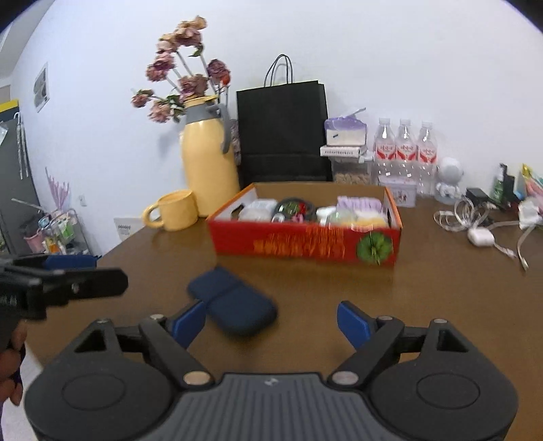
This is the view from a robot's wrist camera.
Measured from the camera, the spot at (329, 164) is 25 inches away.
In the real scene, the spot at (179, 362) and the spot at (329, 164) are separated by 26 inches, point to point.
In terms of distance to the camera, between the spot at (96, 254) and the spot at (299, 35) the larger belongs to the spot at (96, 254).
